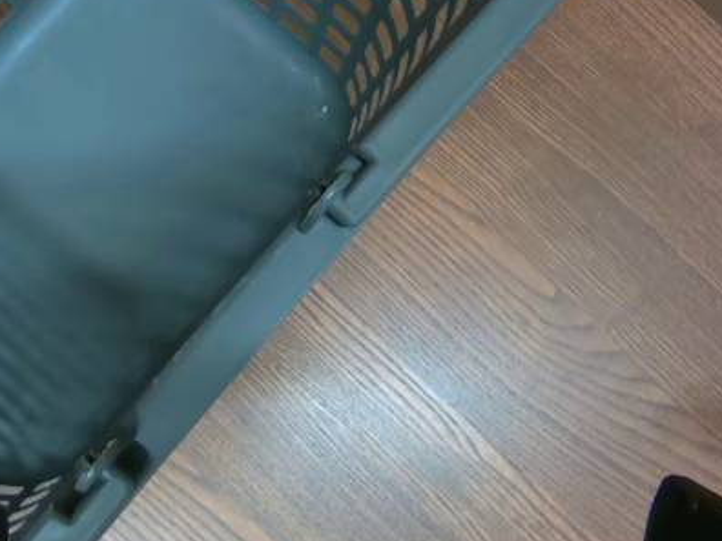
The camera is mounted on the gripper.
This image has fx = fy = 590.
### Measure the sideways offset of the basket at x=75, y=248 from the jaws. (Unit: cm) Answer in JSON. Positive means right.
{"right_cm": -16.0}

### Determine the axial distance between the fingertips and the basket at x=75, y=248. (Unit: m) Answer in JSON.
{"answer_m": 0.333}

